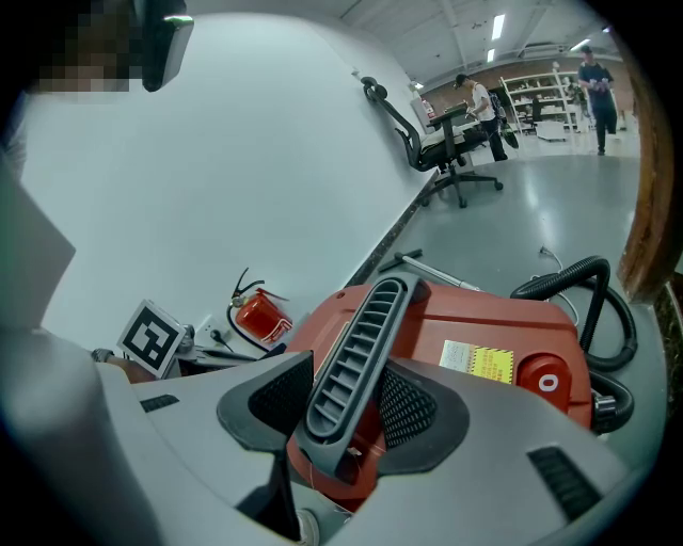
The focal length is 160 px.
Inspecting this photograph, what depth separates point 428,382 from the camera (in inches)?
2.49

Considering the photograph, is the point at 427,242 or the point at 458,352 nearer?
the point at 458,352

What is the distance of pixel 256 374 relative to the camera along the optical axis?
6.5 centimetres

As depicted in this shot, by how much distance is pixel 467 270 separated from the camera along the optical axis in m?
0.595

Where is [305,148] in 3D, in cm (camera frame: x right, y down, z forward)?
(-17.7, -59.2, 63.4)

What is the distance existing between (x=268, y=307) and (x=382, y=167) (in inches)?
43.88

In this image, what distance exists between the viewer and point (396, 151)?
1.098m

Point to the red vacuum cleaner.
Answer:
[502, 331]

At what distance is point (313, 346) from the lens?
14.7cm

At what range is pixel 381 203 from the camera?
39.12 inches

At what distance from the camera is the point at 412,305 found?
0.449ft

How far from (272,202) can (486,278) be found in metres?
0.901

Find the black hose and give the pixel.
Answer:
(597, 308)

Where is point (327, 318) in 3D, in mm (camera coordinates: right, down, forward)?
(-17, 47, 167)

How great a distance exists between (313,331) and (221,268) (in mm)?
512

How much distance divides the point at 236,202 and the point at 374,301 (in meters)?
0.625

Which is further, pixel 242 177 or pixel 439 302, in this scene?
pixel 242 177

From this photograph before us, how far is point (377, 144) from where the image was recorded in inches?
37.36
